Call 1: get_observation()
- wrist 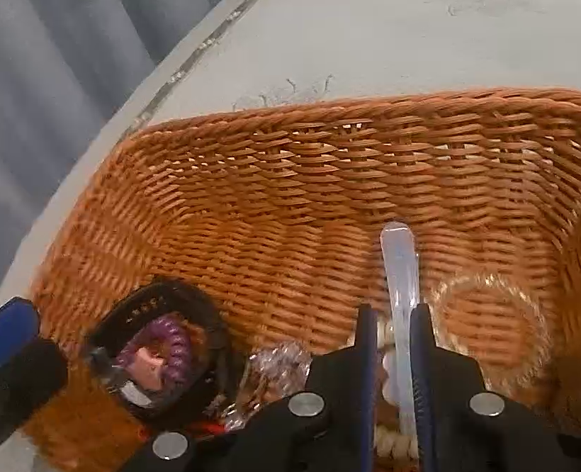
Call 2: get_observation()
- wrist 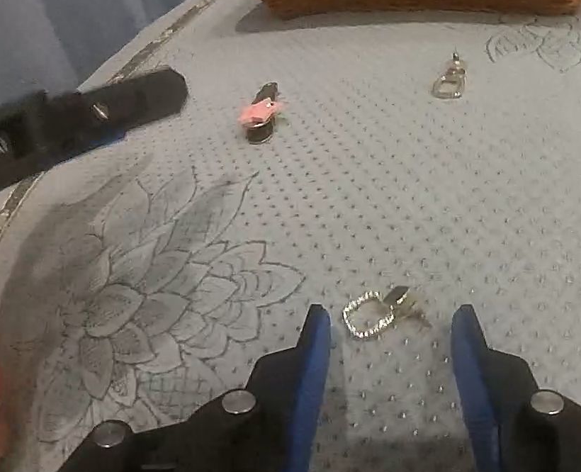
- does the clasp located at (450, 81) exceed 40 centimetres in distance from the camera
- Nope.
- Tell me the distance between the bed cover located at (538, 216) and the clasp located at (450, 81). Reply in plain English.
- About 9.3 centimetres apart.
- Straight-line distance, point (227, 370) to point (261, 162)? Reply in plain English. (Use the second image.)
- My estimate is 9.9 centimetres.
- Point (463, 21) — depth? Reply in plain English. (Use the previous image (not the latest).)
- About 34.0 centimetres.
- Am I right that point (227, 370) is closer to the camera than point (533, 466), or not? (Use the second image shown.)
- Nope.
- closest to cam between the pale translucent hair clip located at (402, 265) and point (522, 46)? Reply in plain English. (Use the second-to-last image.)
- The pale translucent hair clip located at (402, 265) sits closer.
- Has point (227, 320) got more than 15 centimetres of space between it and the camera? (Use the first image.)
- Yep.
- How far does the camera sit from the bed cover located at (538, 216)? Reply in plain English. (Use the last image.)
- Depth: 13.1 centimetres.
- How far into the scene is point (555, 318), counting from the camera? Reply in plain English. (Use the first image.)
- It's 14.6 centimetres away.
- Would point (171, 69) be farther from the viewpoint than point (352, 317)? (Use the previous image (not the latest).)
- Yep.
